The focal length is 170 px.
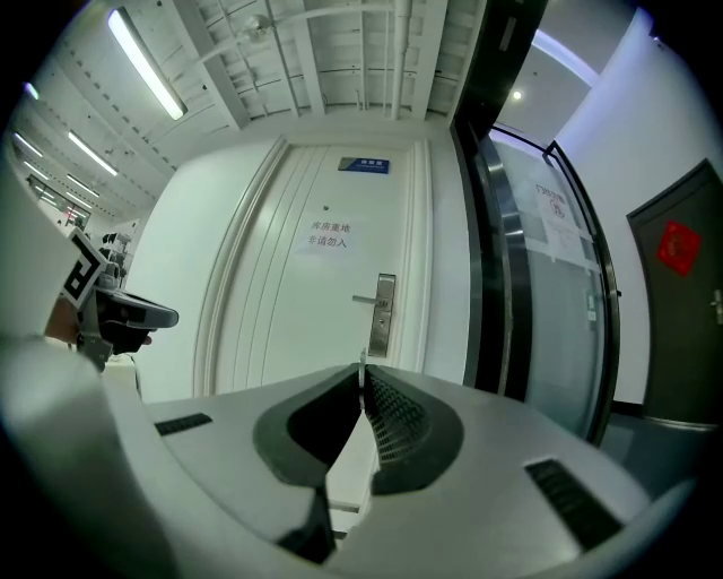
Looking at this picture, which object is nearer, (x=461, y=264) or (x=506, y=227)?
(x=506, y=227)

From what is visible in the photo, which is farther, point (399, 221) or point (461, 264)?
point (399, 221)

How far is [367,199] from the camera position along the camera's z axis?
2.847 ft

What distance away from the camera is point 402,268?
29.31 inches

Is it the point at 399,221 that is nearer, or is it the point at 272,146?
the point at 399,221

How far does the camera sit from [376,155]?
38.77 inches

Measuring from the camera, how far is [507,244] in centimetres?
54.3

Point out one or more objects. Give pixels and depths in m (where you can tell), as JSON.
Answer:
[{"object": "door lock", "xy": [385, 314], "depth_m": 0.693}, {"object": "key", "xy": [362, 363]}]

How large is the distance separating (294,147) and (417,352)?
155.6 centimetres

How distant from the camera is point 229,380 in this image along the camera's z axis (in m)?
0.621

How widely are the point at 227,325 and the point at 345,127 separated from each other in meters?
1.596

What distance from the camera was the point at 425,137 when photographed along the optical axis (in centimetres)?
103.4

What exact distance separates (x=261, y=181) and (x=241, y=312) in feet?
2.709

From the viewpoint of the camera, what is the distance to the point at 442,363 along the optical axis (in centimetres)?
61.9

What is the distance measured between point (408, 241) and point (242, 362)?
947 mm

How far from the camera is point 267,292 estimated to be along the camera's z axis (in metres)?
0.727

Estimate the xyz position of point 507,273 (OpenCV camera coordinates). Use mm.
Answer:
(534, -45, 520)

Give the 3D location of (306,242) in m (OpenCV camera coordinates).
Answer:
(-0.273, -0.208, 0.795)
